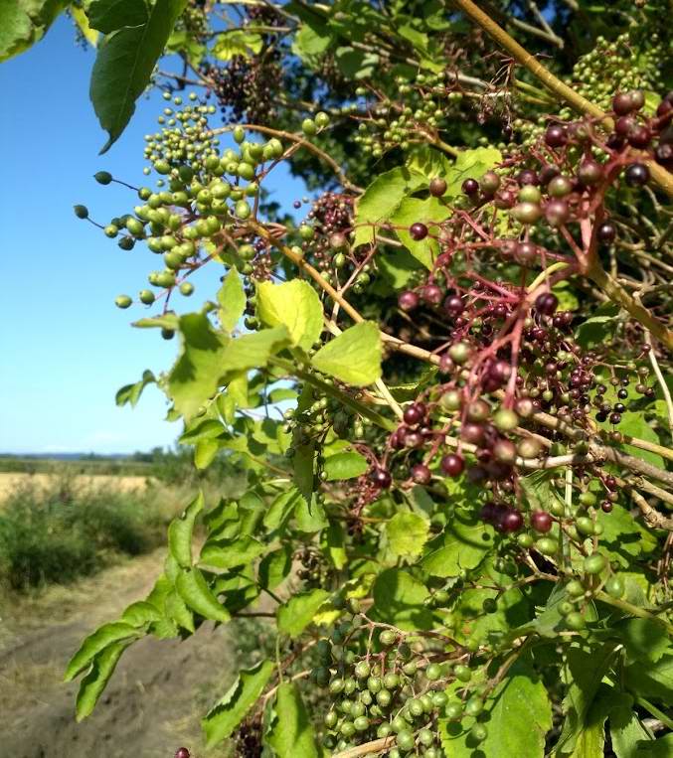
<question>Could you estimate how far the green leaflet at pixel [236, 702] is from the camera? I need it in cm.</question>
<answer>about 55.9 cm</answer>
